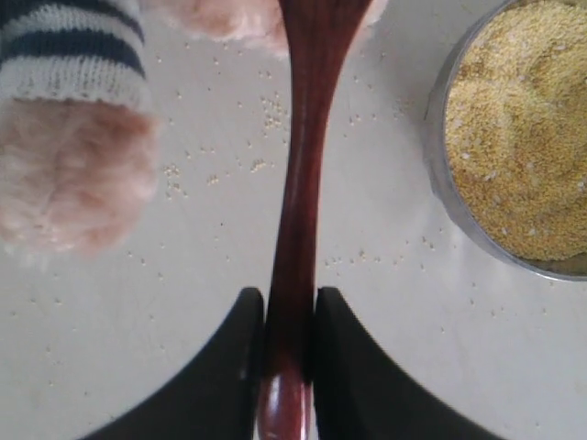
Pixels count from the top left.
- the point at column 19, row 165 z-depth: 4 inches
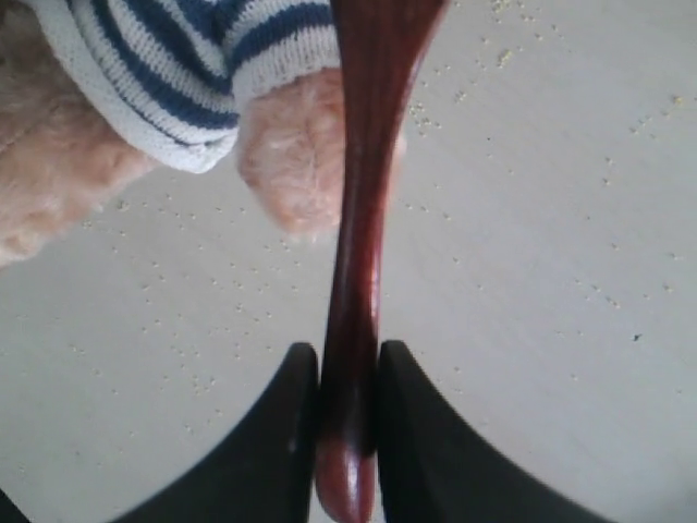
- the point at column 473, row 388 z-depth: 11 inches
